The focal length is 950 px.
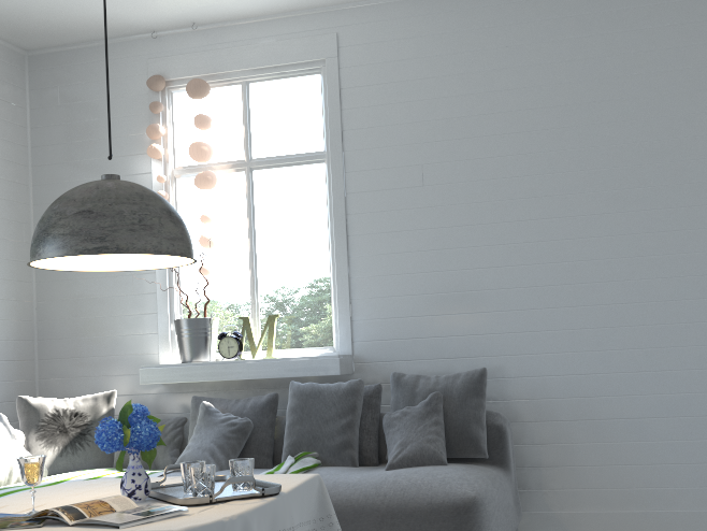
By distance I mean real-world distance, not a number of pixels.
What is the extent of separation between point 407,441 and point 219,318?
79.5 inches

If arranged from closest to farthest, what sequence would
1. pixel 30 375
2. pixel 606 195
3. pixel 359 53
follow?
pixel 606 195
pixel 359 53
pixel 30 375

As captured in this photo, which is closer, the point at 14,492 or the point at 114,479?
the point at 114,479

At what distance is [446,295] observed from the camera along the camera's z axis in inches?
253

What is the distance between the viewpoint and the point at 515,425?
20.4 feet

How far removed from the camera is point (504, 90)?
642 cm

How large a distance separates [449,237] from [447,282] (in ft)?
1.01

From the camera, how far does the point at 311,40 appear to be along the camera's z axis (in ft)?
22.5

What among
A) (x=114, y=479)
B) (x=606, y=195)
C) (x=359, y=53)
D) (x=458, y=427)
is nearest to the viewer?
(x=114, y=479)

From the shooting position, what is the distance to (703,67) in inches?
238

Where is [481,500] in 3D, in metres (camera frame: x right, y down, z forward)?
(0.68, 1.24, 4.97)

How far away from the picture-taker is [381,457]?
19.7 feet

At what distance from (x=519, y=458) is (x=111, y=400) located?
2.85 meters

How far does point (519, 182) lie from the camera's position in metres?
6.33

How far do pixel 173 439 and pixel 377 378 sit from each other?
143cm

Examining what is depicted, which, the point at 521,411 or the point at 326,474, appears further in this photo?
the point at 521,411

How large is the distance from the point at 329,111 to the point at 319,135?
0.66 ft

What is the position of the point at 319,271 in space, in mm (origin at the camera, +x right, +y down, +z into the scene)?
(-237, 44, 6793)

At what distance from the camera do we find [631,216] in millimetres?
6092

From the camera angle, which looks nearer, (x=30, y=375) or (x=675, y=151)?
(x=675, y=151)

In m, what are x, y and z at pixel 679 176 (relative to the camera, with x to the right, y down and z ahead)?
(2.09, -0.57, 6.02)

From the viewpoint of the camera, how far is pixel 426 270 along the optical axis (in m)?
6.48

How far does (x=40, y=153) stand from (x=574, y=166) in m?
4.04
